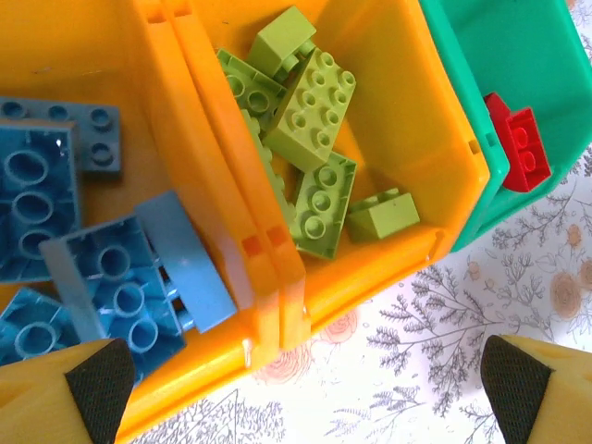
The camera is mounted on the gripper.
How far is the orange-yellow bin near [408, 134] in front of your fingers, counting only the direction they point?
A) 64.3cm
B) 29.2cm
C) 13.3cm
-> C
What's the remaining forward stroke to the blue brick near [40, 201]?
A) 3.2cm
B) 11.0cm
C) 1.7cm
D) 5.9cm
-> D
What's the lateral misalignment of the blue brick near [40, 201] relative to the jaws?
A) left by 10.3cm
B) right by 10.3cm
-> A
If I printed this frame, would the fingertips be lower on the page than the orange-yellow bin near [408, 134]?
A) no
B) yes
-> B
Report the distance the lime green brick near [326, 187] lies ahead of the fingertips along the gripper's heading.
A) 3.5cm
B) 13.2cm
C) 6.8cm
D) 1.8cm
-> B
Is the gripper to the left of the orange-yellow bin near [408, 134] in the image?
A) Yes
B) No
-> A
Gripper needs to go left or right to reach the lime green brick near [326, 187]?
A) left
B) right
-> B
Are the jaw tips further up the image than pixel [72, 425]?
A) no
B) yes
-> B
